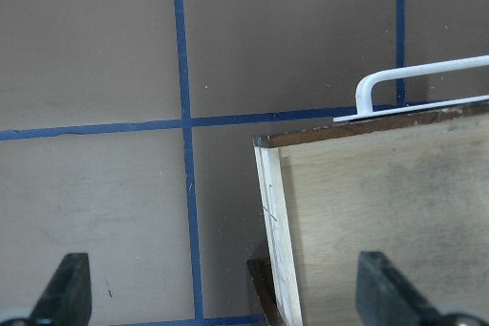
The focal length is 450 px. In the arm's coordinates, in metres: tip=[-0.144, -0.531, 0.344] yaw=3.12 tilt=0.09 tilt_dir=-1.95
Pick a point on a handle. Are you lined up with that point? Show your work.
Handle: pixel (367, 83)
Spot straight below the gripper: (198, 147)
Offset right in the image ≈ 0.131 m
Offset up in the image ≈ 0.065 m
Image right, in the arm's axes = (cos(yaw), sin(yaw)) = (cos(3.12), sin(3.12)) = (-1.000, 0.022)
Image up, in the arm's axes = (-sin(yaw), cos(yaw)) = (-0.022, -1.000)
Move = offset right · image right + offset up · image up = 0.131 · (-1.000, 0.022) + 0.065 · (-0.022, -1.000) = (-0.132, -0.062) m
New position = tip + move = (-0.144, -0.531) + (-0.132, -0.062) = (-0.276, -0.593) m
Length of the move = √((-0.132)² + (-0.062)²) = 0.146 m
Lined up (within 0.02 m)? 0.146 ≥ 0.02, so no
